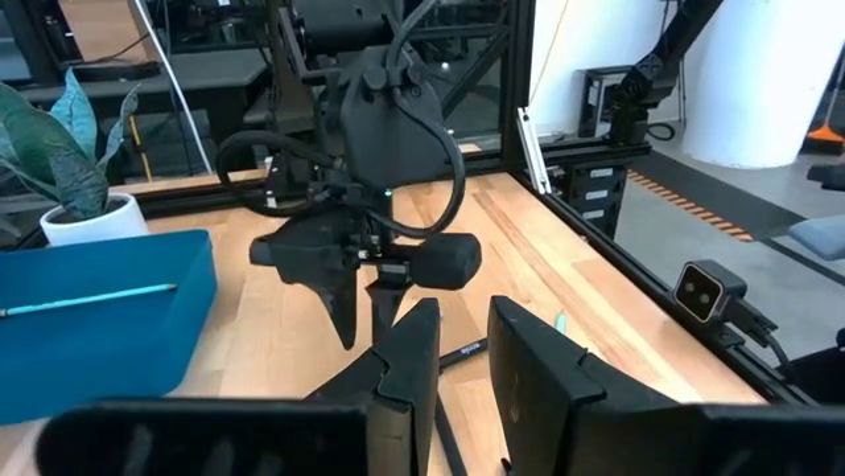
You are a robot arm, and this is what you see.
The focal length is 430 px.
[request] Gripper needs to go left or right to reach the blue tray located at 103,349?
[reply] Left.
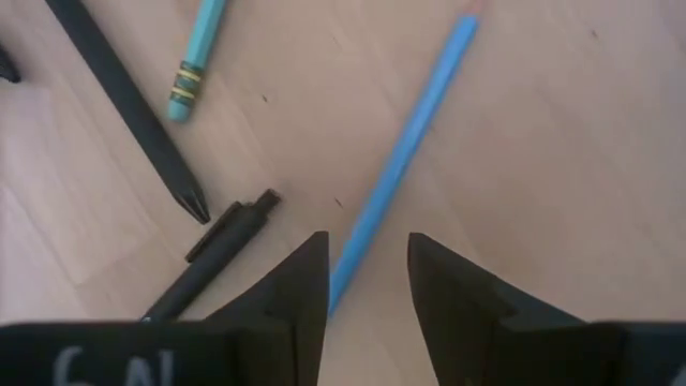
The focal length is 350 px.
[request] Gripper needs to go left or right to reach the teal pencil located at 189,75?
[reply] Left.
